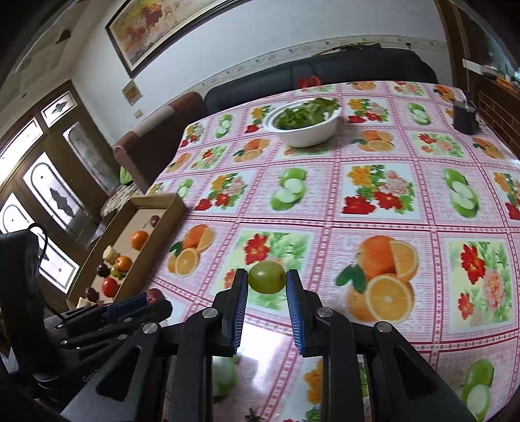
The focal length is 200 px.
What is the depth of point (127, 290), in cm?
23.1
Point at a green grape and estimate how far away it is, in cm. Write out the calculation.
Position in the image: (267, 278)
Endpoints: (267, 260), (267, 294)
Size in the image = 294 − 260 = 34 px
Real size ≈ 2.2 cm
Distance = focal length × real size ÷ size in the image = 200 × 2.2 ÷ 34 = 12.9 cm
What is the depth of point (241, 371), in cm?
14.3
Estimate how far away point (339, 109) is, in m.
0.289
